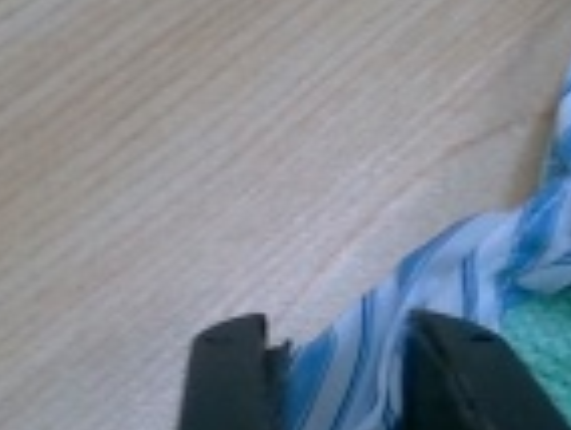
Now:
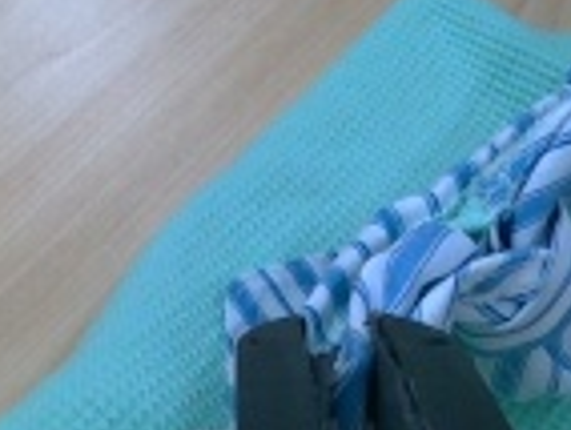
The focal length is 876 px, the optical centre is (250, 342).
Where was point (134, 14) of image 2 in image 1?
out of view
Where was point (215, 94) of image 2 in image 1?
out of view
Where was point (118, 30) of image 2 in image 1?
out of view
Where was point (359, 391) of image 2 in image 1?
on the gripper
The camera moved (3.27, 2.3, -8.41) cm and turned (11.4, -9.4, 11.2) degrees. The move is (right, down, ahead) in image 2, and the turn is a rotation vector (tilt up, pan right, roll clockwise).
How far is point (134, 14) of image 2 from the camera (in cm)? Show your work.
Match in image 1: out of view, so can't triangulate
Depth ~ 25.8 cm
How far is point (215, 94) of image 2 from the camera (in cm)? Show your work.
Match in image 1: out of view, so can't triangulate
Depth ~ 23.6 cm
